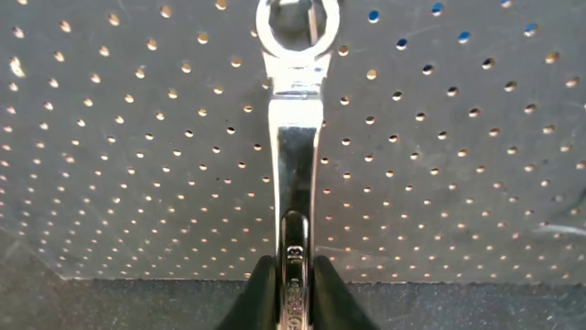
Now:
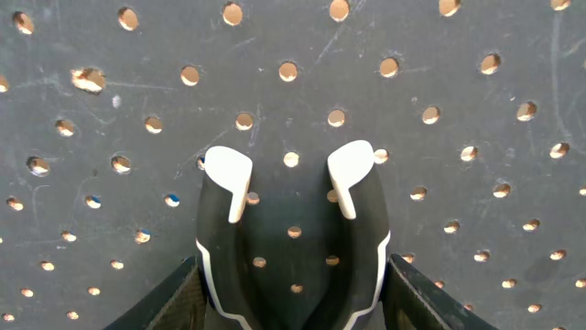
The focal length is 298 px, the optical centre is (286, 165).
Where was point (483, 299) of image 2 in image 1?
out of view
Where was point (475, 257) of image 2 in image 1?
out of view
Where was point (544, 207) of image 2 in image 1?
out of view
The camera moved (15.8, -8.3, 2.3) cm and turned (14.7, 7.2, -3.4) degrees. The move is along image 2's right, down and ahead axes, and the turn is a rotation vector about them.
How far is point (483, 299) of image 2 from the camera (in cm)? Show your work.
Same point in image 1: out of view, so can't triangulate
Depth ≈ 10.7 cm
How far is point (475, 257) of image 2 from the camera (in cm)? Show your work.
Same point in image 1: out of view, so can't triangulate
Depth ≈ 9.9 cm
